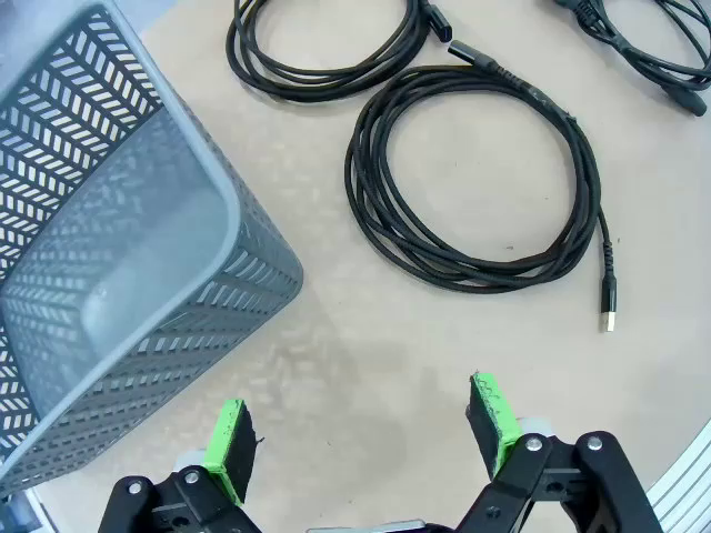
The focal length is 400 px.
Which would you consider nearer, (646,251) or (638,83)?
(646,251)

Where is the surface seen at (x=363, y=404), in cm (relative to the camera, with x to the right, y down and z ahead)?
(0.9, 7.9, 23.8)

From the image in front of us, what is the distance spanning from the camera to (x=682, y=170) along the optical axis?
0.815 feet

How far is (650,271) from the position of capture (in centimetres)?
23.8

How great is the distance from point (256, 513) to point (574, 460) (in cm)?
21.6

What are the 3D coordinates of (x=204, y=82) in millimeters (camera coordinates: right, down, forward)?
(-114, -153, 281)

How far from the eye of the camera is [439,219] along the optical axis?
25.3cm

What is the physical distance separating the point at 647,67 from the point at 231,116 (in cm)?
32.7

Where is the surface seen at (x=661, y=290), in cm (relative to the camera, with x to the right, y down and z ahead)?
(23.2, 1.1, 23.5)

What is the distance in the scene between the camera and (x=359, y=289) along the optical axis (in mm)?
250

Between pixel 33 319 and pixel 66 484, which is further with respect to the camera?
pixel 33 319

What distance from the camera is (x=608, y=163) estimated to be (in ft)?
0.83

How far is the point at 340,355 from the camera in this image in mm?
243

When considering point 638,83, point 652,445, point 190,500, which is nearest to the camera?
point 190,500

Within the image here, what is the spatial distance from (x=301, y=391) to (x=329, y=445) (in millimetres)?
39

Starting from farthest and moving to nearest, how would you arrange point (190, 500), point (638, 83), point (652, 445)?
1. point (638, 83)
2. point (652, 445)
3. point (190, 500)

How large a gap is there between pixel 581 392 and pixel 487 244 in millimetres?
119

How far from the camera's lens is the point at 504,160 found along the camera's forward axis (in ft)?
0.84

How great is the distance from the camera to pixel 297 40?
28.4 centimetres

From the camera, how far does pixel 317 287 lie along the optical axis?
25.0 cm

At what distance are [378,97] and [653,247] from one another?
23.1 centimetres

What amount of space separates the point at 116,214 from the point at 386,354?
0.751 feet
